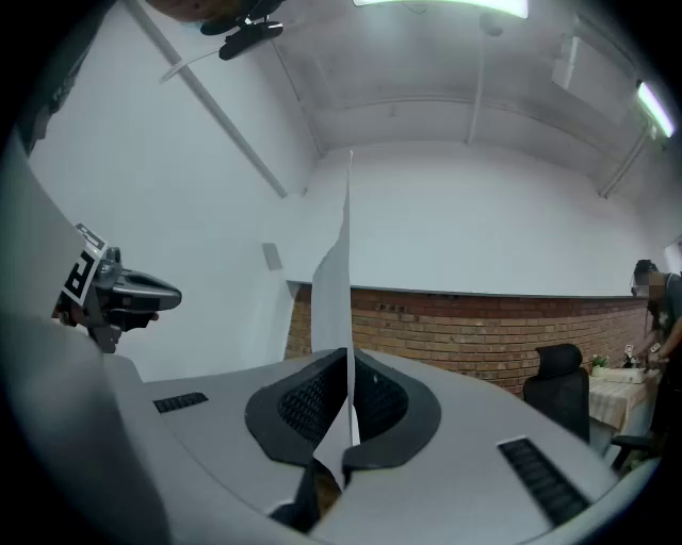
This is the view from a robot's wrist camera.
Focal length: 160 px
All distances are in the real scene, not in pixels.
Euclidean distance point [371, 264] to point [236, 234]: 946 mm.
point [306, 316] camera range: 1244 mm.
camera depth of point [358, 164]: 1504 mm.
foreground pick, point [416, 131] vs point [236, 234]: Point [236, 234].
measured depth of point [460, 341]: 864 mm.
range to point [225, 306]: 891 mm.
sensor-to-point [371, 264] distance: 1078 mm.
direct distance point [416, 131]–point [358, 164]: 760 mm.
